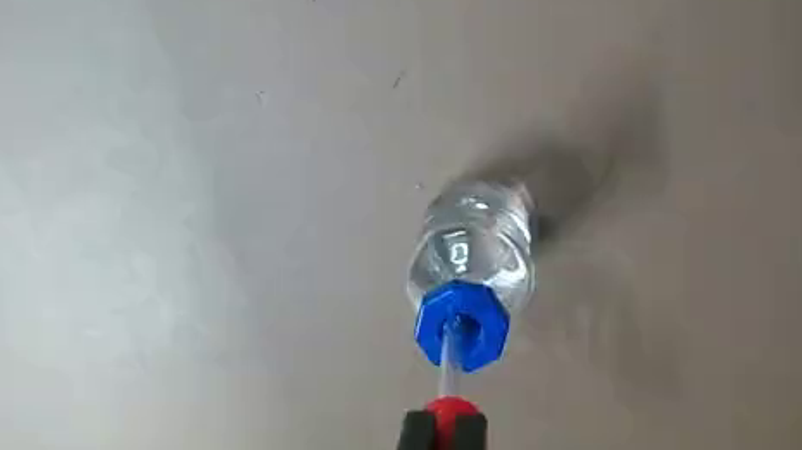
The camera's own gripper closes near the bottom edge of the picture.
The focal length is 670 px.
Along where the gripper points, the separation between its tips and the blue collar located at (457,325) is 9.0 centimeters.
